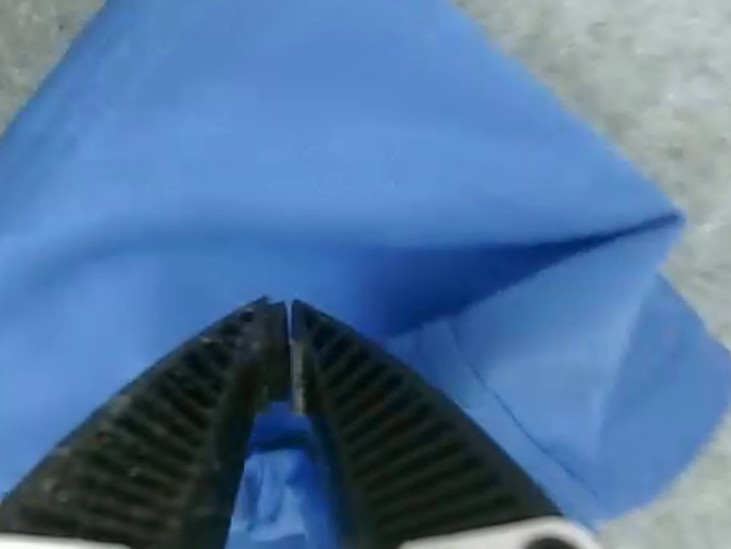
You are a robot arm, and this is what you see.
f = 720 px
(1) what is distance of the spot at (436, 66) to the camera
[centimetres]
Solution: 14.8 cm.
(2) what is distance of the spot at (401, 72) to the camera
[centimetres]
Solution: 14.8 cm.
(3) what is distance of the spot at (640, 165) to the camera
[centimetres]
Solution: 17.0 cm.
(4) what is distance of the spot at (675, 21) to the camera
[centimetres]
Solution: 15.6 cm.
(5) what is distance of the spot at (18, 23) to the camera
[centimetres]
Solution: 14.4 cm.
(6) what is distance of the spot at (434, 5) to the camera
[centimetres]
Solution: 14.4 cm.
